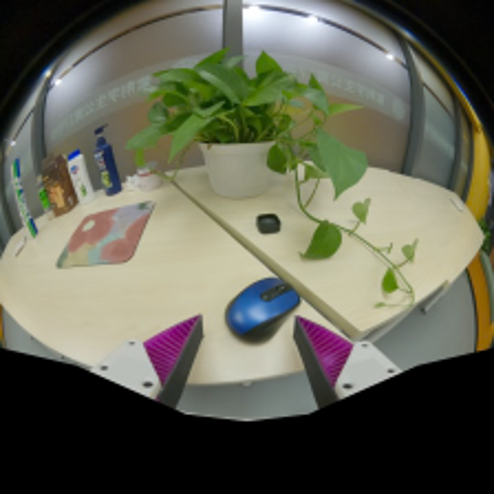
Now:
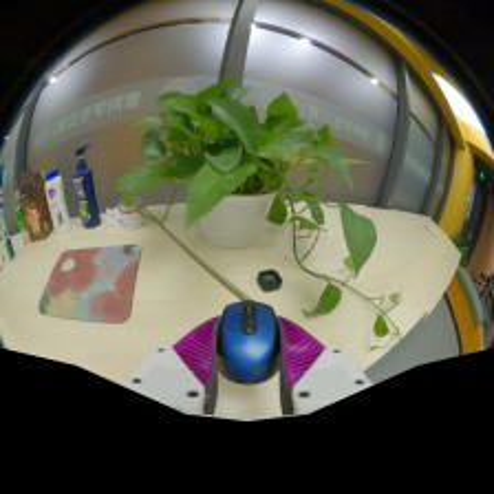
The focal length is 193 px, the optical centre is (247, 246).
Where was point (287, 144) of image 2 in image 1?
[273, 93]
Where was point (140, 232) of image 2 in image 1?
[156, 192]
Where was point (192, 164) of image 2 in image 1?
[188, 119]
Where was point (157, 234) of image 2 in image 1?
[171, 192]
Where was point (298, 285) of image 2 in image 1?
[298, 229]
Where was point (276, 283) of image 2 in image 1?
[275, 226]
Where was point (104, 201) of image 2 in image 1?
[127, 173]
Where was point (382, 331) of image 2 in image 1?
[392, 287]
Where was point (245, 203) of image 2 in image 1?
[243, 151]
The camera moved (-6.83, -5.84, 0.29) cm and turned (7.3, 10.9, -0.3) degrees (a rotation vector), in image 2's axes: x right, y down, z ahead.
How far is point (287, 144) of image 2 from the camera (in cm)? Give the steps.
Same point in image 1: (273, 93)
Lens distortion: too large to triangulate
Depth ≈ 27.2 cm
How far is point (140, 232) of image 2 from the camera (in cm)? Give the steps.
Same point in image 1: (156, 192)
Lens distortion: too large to triangulate
Depth ≈ 43.5 cm
